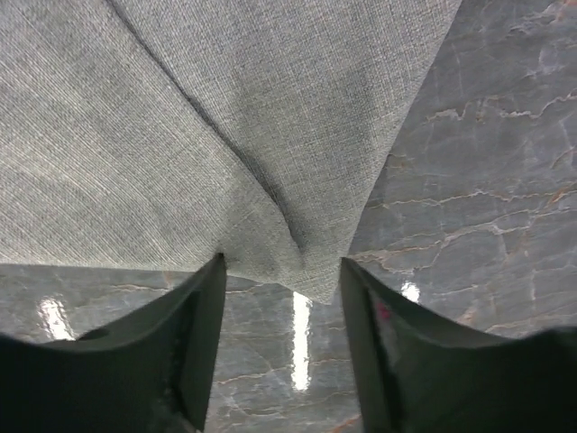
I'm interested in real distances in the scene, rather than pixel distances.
[INFO] measured distance point column 295, row 196 to point column 219, row 195: 3.3 centimeters
[INFO] point column 389, row 347 camera range: 8.1 centimeters
[INFO] point column 219, row 195 camera distance: 15.1 centimeters
